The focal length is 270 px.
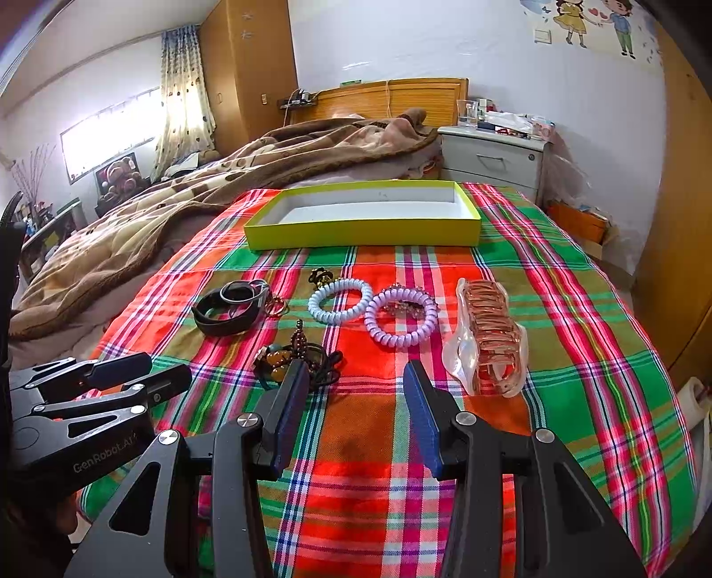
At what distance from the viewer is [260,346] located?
200 millimetres

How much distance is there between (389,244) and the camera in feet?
0.976

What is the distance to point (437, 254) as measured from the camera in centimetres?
27.9

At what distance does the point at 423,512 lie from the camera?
0.101 meters

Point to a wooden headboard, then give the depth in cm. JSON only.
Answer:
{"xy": [392, 100], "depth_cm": 125.7}

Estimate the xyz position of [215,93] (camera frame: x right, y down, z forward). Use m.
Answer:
(-1.231, -1.819, 1.679)

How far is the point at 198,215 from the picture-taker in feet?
1.761

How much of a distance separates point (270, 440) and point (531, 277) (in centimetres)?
26.8

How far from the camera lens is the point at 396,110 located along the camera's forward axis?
1.271 meters

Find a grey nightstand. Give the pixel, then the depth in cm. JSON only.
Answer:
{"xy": [494, 160], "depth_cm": 78.2}

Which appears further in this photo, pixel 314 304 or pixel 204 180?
pixel 204 180

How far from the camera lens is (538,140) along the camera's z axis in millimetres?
720

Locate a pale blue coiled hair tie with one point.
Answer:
(341, 300)

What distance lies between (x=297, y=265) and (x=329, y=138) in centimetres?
110.1

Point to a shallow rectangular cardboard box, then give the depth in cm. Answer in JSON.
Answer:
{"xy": [363, 234], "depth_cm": 29.3}

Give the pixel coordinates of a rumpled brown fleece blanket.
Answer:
(178, 209)

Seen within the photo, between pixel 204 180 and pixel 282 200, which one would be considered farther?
pixel 204 180

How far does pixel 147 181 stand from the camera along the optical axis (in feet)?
5.209

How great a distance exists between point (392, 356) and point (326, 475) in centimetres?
9.0

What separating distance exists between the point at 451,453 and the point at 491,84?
155.1 centimetres

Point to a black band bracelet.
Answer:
[225,318]

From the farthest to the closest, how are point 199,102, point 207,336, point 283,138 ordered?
point 199,102 → point 283,138 → point 207,336

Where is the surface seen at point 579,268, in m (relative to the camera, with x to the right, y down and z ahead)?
(0.260, -0.035, 0.237)
